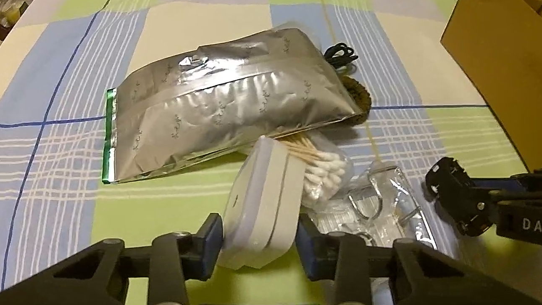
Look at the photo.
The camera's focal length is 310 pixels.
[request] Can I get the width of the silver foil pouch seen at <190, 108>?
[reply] 78 millimetres
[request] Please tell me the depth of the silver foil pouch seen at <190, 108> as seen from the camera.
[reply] 207 millimetres
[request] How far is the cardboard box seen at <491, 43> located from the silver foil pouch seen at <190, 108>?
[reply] 330 millimetres
